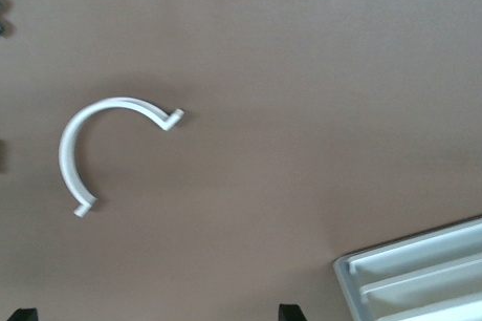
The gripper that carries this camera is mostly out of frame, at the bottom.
The along-axis distance from the fingertips to the white curved strip at <166, 120> works out to 33.7 cm.
The vertical component of the white curved strip at <166, 120>'s offset from the gripper axis, in the wrist image, is 8.2 cm up.
